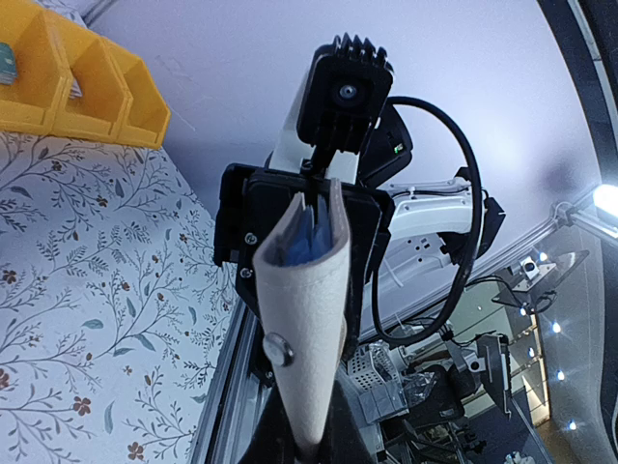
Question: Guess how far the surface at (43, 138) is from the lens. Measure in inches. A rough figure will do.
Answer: The surface at (43, 138) sits about 12 in away.

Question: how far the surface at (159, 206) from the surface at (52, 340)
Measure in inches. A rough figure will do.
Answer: Roughly 12 in in a straight line.

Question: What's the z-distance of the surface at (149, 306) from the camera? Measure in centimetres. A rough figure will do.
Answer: I'd estimate 35 cm.

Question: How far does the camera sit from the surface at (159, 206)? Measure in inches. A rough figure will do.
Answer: It's about 19 in away.

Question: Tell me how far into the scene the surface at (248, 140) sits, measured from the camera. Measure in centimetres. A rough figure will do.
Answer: Maybe 66 cm.

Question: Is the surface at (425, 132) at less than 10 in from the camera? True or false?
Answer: false

